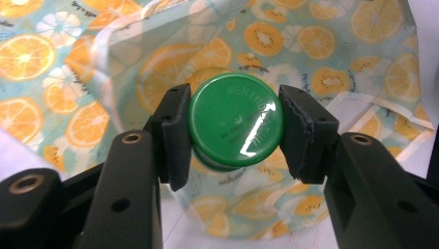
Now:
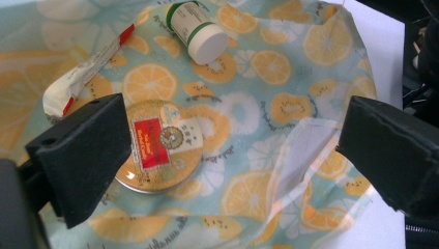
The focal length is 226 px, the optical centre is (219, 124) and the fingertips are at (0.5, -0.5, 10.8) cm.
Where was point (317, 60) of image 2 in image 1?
[363, 36]
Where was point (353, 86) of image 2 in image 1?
[396, 64]
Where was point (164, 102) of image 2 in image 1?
[223, 69]
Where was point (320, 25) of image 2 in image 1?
[371, 1]
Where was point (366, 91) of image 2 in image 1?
[407, 70]
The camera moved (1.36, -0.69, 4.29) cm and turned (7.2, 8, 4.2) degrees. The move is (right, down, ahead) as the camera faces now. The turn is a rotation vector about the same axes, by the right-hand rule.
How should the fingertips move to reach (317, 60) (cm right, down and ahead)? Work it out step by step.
Same point in image 1: (363, 36)
Lens distortion: small
With the camera's turn undone = (363, 36) rotated by (-7.2, -8, -4.2) degrees = (312, 64)
Shift in x = 312 - 317 = -5 px, too small to triangulate
Estimated depth ~ 24.5 cm
Right of the camera = (x - centre x) * depth / focal length = (317 - 219) * 24.5 / 226 = 10.6 cm
Down from the camera = (y - centre y) * depth / focal length = (60 - 124) * 24.5 / 226 = -6.9 cm
Offset = (right, down, depth) - fingertips = (10.6, -6.9, 24.5) - (0.5, -0.5, 10.8) = (10.1, -6.4, 13.7) cm
Between the fingers? no
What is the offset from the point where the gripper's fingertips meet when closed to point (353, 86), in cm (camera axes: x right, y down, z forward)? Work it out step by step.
Same point in image 1: (396, 64)
Lens distortion: small
With the camera's turn undone = (396, 64) rotated by (-7.2, -8, -4.2) degrees = (343, 87)
Shift in x = 343 - 353 = -10 px
Pixels from centre = 343 - 219 = 124 px
Depth = (focal length * move right - pixels from centre * move ahead) / shift = (226 * 1.36 - 124 * 4.29) / (-10) = (307.36 - 531.96) / (-10) = -224.6 / (-10) = 22.5 cm
Right of the camera ~ 13.5 cm
Down from the camera ~ -3.8 cm
Offset = (right, down, depth) - fingertips = (13.5, -3.8, 22.5) - (0.5, -0.5, 10.8) = (13.0, -3.3, 11.7) cm
Between the fingers? no
